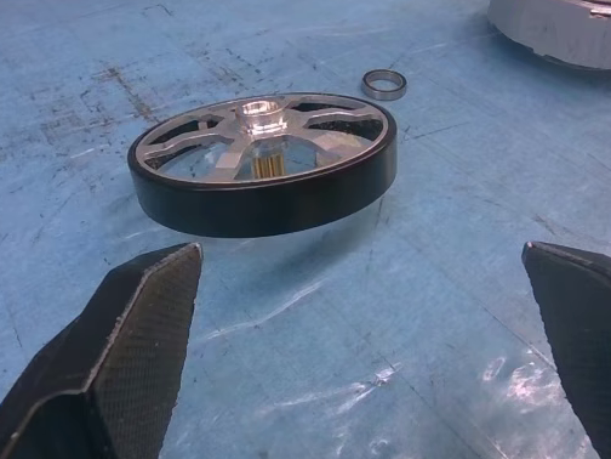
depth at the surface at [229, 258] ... 0.152 metres
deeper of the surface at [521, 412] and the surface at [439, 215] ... the surface at [439, 215]
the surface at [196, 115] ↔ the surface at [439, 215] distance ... 0.093 metres
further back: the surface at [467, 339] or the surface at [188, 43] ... the surface at [188, 43]
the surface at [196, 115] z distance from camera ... 0.175 metres
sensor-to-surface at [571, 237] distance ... 0.157 metres
